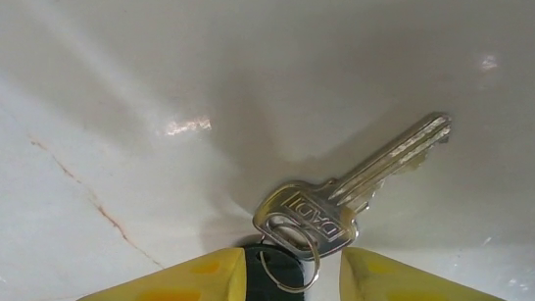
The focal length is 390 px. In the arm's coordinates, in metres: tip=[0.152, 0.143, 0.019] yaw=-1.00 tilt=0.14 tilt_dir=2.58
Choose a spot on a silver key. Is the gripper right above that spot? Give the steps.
Silver key: at (325, 208)
Going straight down, the gripper lands at: (296, 247)
Gap right in the image ≈ 0.006 m
Gap up in the image ≈ 0.014 m
Image right, in the arm's axes = (cos(yaw), sin(yaw)) = (cos(-1.00), sin(-1.00)) = (0.540, -0.841)
Image up, in the arm's axes = (-sin(yaw), cos(yaw)) = (0.841, 0.540)
Move = gap right * image right + gap up * image up = 0.006 * (0.540, -0.841) + 0.014 * (0.841, 0.540) = (0.015, 0.003) m
New position = tip + move = (0.152, 0.143) + (0.015, 0.003) = (0.167, 0.146) m
Length of the move = sqrt(0.015^2 + 0.003^2) = 0.015 m
Lined up (within 0.02 m)? 0.015 < 0.02, so yes
